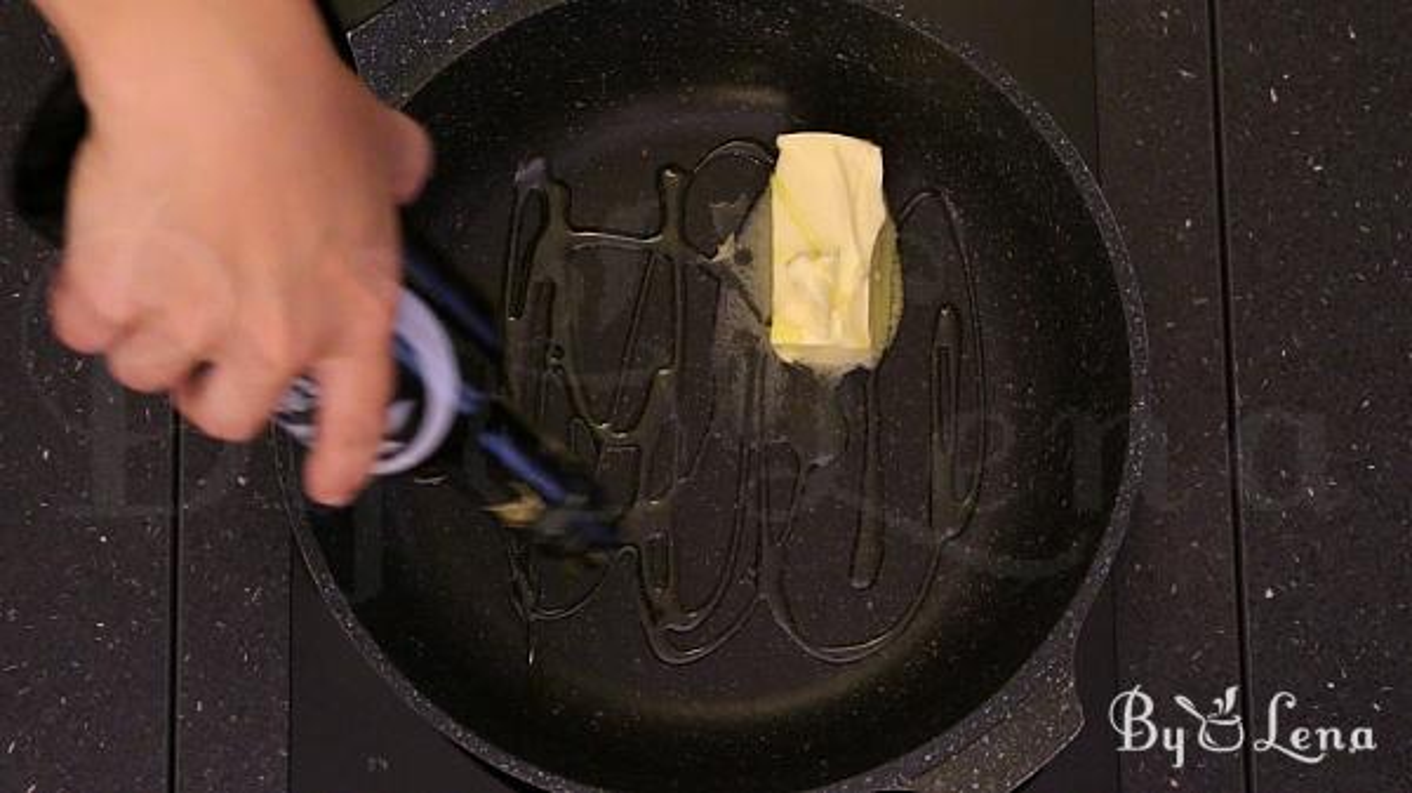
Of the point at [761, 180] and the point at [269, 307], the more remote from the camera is the point at [761, 180].
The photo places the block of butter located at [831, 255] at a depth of seventy-five centimetres.
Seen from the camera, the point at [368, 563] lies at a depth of seventy-four centimetres.
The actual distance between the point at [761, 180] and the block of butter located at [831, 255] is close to four centimetres.
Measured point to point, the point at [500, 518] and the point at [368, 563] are four centimetres apart.
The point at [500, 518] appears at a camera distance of seventy-four centimetres.
